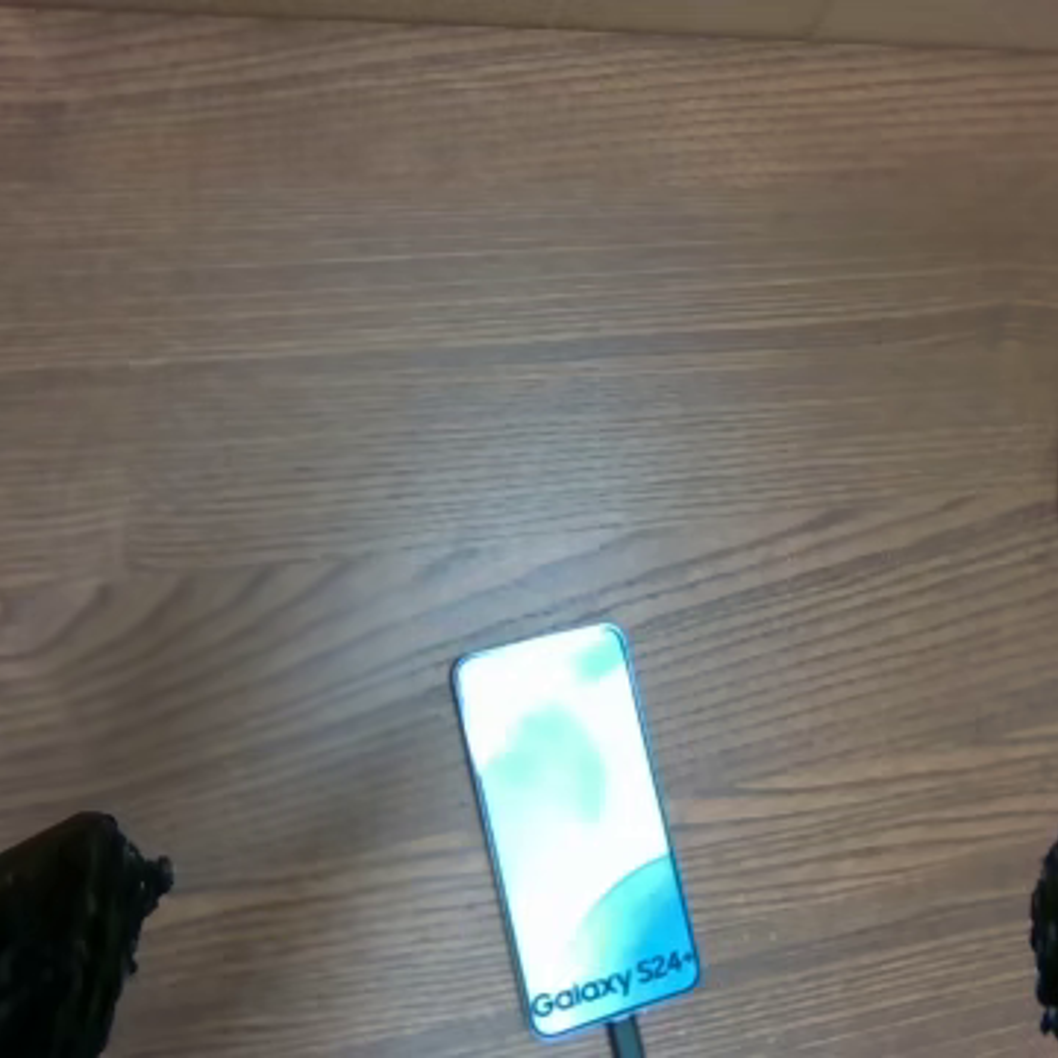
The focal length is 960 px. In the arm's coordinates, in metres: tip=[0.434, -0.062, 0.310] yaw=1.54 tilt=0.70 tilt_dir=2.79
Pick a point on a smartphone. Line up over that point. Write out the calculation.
Smartphone: pixel (595, 912)
Where the gripper would land: (395, 761)
Offset right in the picture ~ 0.084 m
Offset up in the picture ~ -0.060 m
Picture right, in the arm's axes = (cos(yaw), sin(yaw)) = (cos(1.54), sin(1.54)) = (0.031, 1.000)
Picture up, in the arm's axes = (-sin(yaw), cos(yaw)) = (-1.000, 0.031)
Move = offset right * picture right + offset up * picture up = 0.084 * (0.031, 1.000) + (-0.060) * (-1.000, 0.031) = (0.063, 0.082) m
New position = tip + move = (0.434, -0.062) + (0.063, 0.082) = (0.497, 0.020) m
Length of the move = sqrt(0.063**2 + 0.082**2) = 0.103 m
Lined up before moving (within 0.02 m)? 0.103 >= 0.02, so no
